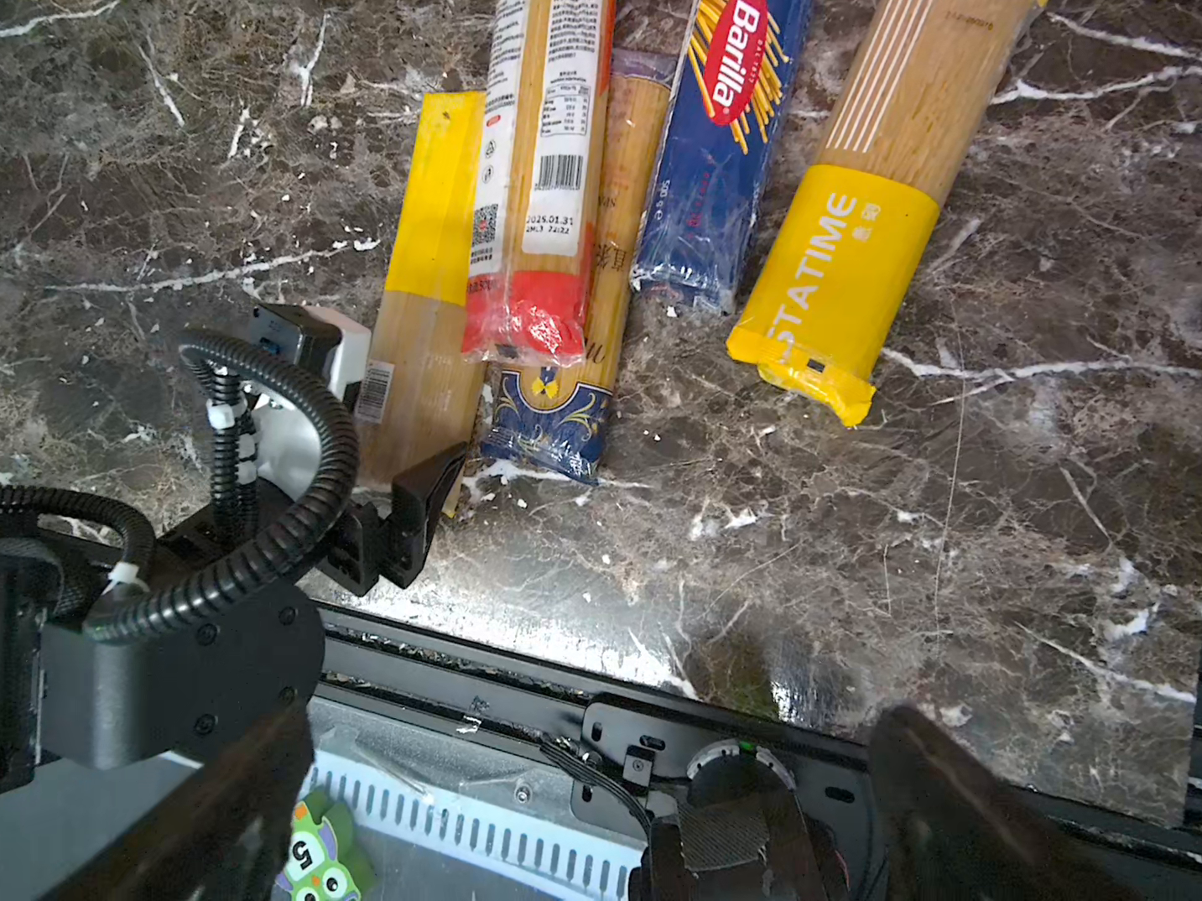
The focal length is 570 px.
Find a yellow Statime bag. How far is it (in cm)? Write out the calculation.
Location: (954, 14)
Endpoints: (822, 148), (943, 201)
Apparent span = √((943 - 822)² + (201 - 148)²) = 132 px
Real span ≈ 7.5 cm
Distance from the camera = focal length × real span / apparent span = 570 × 7.5 / 132 = 32.4 cm
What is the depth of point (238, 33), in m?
0.46
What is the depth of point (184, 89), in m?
0.46
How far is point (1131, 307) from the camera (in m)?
0.33
